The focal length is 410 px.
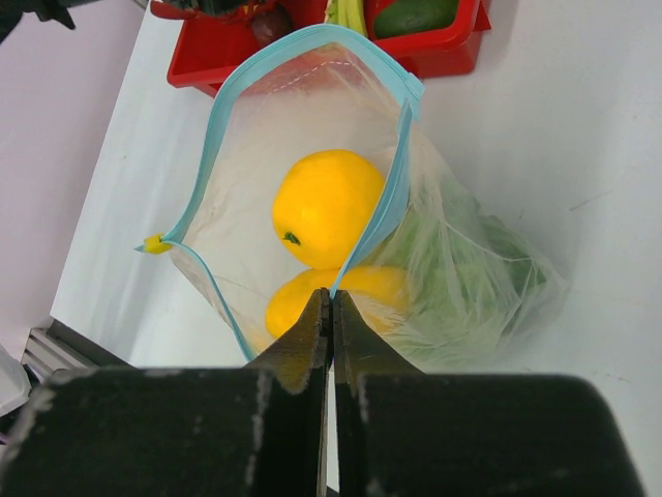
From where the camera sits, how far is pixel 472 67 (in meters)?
0.40

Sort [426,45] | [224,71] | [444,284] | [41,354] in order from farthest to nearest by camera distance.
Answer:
[41,354]
[224,71]
[426,45]
[444,284]

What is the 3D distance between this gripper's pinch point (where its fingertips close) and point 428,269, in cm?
16.2

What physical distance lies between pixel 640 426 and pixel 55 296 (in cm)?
93.7

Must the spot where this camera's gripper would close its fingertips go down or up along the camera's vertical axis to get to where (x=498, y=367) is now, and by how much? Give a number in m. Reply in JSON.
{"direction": "down", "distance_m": 0.081}

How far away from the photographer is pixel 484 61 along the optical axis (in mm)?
404

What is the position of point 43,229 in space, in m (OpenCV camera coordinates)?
(-0.563, -0.034, 0.772)

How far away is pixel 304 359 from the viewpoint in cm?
8.5

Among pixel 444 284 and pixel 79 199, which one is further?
pixel 79 199

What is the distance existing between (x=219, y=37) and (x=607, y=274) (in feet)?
1.92

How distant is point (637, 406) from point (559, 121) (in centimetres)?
23.3

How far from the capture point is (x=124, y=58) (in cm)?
83.9

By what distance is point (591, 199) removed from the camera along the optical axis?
0.33 meters

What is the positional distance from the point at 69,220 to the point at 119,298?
272 mm

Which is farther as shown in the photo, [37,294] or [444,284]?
[37,294]

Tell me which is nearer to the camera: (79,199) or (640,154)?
(640,154)

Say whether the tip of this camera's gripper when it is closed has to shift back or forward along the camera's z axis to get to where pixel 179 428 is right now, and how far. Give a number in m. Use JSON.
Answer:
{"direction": "back", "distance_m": 0.117}

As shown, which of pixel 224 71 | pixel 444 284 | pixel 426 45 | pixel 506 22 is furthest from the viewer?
pixel 224 71

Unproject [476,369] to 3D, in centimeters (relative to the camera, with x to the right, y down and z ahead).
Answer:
(11.4, 10.0, 33.6)

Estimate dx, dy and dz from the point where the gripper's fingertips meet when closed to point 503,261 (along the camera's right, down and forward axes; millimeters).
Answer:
(131, -6, 170)

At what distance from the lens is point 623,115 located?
32.9 cm

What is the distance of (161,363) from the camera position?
1.853 feet

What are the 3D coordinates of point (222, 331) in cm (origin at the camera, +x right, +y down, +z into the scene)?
(-14.5, 10.6, 51.2)

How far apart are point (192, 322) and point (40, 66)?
0.57 m

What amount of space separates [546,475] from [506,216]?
14.09 inches

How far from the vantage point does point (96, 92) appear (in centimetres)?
80.8

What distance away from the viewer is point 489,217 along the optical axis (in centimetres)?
35.8
